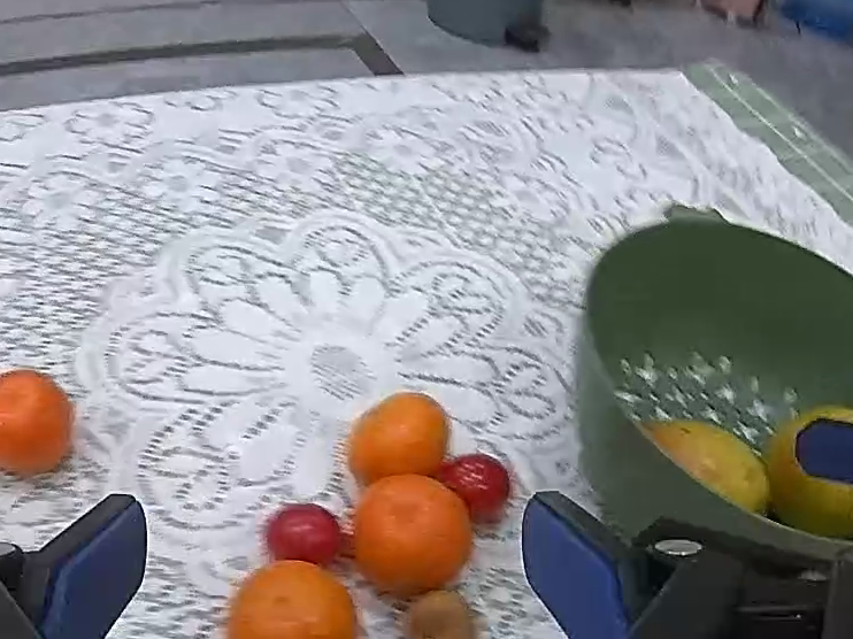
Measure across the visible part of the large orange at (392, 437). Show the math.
Real size ≈ 4.2 cm
Opposite edges: (346, 445), (449, 428)
Apparent size = √((449 − 346)² + (445 − 428)²) = 104 px
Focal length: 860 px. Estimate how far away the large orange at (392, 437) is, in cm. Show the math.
Distance from the camera = focal length × real size / apparent size = 860 × 4.2 / 104 = 34.7 cm
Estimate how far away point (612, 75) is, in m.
0.716
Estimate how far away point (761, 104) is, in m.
0.723
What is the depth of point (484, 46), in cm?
173.3
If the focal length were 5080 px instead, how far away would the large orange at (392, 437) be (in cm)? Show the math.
Distance from the camera = focal length × real size / apparent size = 5080 × 4.2 / 104 = 205.2 cm
